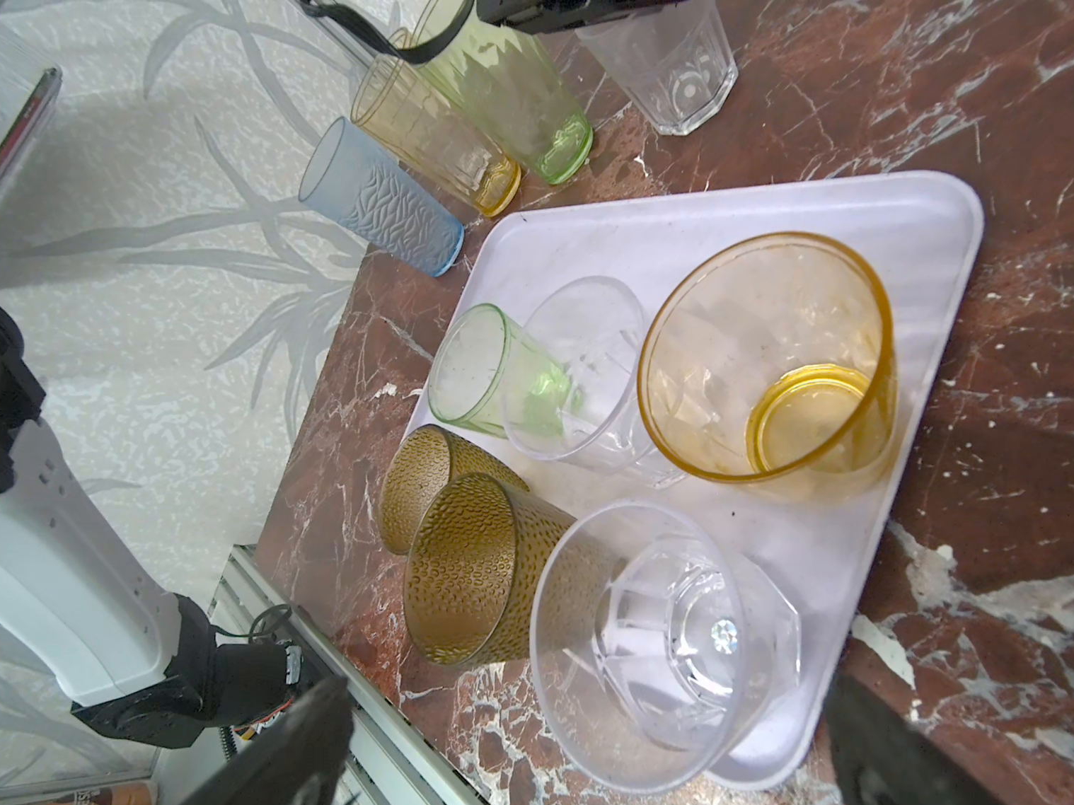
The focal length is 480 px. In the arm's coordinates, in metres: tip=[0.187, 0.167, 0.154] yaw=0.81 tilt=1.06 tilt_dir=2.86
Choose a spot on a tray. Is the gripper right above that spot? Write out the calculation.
Tray: pixel (910, 216)
Where the gripper would land: (806, 681)
Error right in the image ≈ 0.079 m
Error up in the image ≈ 0.187 m
Image right, in the arm's axes = (cos(yaw), sin(yaw)) = (cos(0.81), sin(0.81)) = (0.689, 0.724)
Image up, in the arm's axes = (-sin(yaw), cos(yaw)) = (-0.724, 0.689)
Move = error right · image right + error up · image up = 0.079 · (0.689, 0.724) + 0.187 · (-0.724, 0.689) = (-0.081, 0.186) m
Target = tip + move = (0.187, 0.167) + (-0.081, 0.186) = (0.106, 0.353) m
Length of the move = √((-0.081)² + 0.186²) = 0.203 m
Lined up (within 0.02 m)? 0.203 ≥ 0.02, so no
